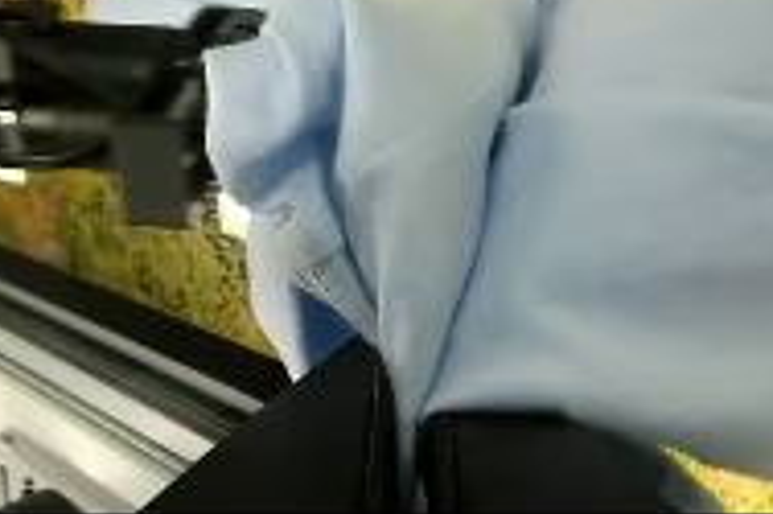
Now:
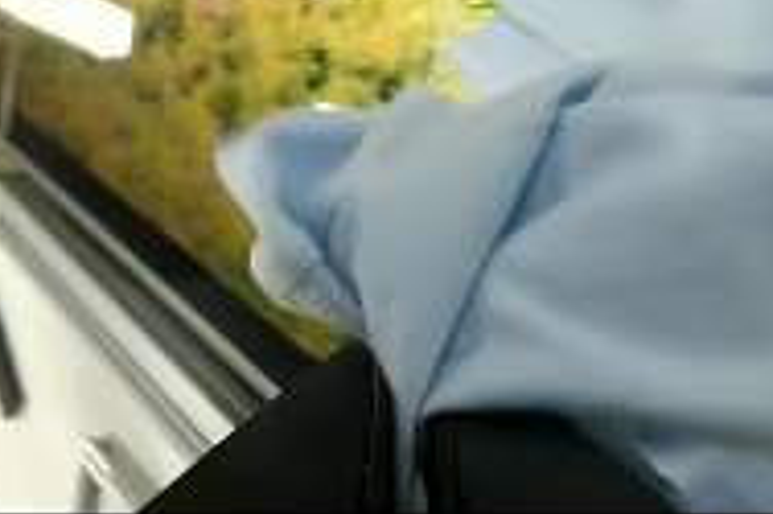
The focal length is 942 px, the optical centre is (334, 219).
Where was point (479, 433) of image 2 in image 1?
on the gripper
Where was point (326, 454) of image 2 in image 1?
on the gripper
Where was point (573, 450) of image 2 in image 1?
on the gripper
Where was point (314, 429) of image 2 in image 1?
on the gripper
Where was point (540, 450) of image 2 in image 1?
on the gripper
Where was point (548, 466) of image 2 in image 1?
on the gripper
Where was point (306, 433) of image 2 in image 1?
on the gripper
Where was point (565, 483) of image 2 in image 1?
on the gripper
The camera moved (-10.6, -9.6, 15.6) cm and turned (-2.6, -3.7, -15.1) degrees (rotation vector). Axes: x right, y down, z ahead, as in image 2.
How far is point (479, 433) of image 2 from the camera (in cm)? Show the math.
Match in image 1: it moves with the camera, so can't triangulate
Estimated depth ≈ 12.6 cm
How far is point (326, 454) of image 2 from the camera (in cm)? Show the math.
Match in image 1: it moves with the camera, so can't triangulate
Estimated depth ≈ 11.6 cm
